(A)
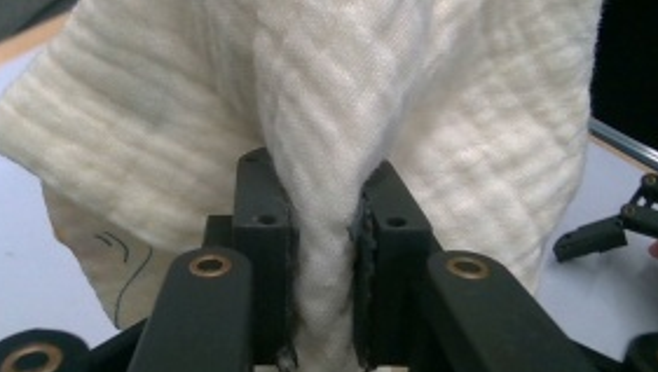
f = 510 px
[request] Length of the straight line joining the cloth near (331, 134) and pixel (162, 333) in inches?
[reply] 1.8 inches
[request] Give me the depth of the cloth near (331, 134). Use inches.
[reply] 3.6 inches
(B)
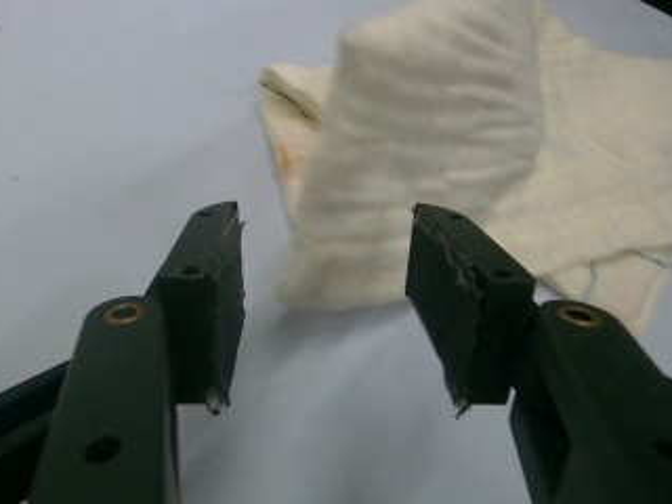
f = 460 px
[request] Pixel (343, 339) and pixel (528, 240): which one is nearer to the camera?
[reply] pixel (343, 339)
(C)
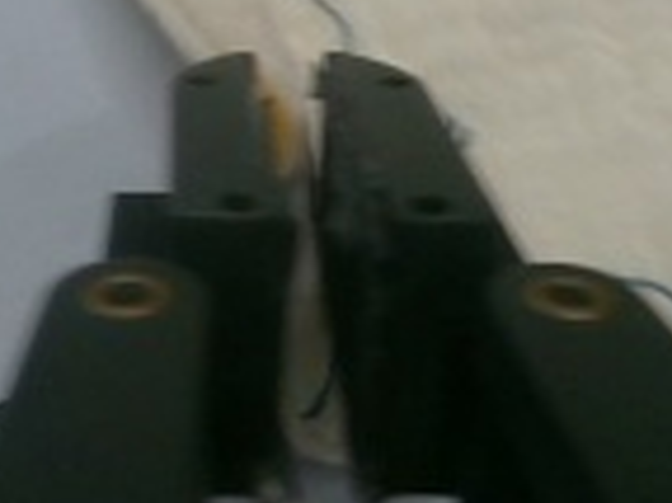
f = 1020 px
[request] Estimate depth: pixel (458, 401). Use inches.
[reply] 3.2 inches
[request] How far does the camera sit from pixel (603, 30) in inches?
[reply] 4.8 inches
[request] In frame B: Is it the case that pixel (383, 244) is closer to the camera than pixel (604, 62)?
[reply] yes
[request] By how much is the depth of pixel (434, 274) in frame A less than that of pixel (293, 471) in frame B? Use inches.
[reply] 1.4 inches
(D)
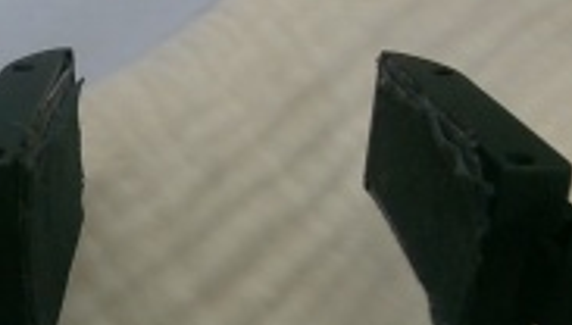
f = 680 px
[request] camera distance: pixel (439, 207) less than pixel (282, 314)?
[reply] yes
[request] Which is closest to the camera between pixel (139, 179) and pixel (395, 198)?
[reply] pixel (395, 198)
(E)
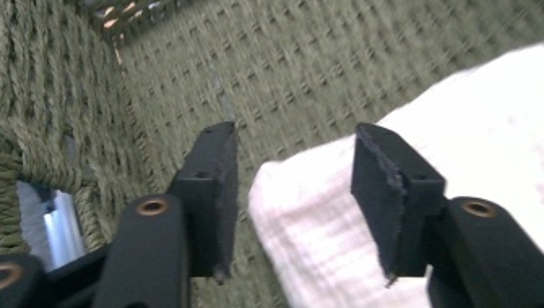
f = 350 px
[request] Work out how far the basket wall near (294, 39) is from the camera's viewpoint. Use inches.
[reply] 8.4 inches
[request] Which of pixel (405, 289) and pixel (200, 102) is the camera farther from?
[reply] pixel (200, 102)
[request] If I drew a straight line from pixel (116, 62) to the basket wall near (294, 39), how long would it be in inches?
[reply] 4.8 inches
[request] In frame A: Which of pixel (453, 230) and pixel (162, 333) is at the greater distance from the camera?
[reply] pixel (453, 230)
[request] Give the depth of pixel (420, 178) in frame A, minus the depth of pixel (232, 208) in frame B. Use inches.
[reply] 1.2 inches
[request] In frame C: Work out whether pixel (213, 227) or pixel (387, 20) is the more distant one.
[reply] pixel (387, 20)
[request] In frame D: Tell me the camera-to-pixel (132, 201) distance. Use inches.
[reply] 5.2 inches
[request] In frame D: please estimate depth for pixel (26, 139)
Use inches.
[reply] 3.1 inches
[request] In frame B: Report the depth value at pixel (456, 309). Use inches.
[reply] 3.4 inches
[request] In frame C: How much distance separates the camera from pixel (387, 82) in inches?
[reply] 3.8 inches
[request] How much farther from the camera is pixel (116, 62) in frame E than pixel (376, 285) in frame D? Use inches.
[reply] 4.2 inches
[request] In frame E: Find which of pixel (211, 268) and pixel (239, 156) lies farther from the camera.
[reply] pixel (239, 156)
